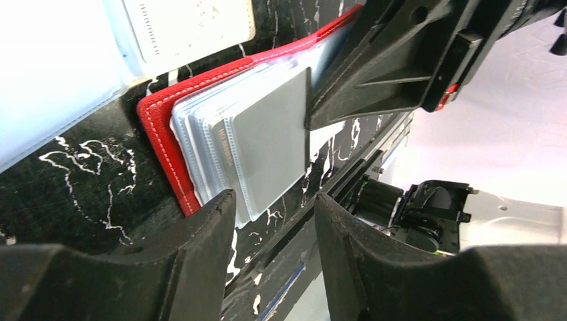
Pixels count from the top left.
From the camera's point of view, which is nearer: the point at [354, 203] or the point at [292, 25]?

the point at [292, 25]

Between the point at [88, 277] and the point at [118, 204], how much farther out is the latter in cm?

8.7 centimeters

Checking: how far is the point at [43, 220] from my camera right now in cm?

10.5 centimeters

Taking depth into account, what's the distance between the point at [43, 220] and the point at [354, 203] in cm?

37.2 centimeters

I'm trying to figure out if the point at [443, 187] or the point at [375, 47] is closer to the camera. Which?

the point at [375, 47]

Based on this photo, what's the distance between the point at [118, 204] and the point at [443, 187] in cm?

37.2 centimeters

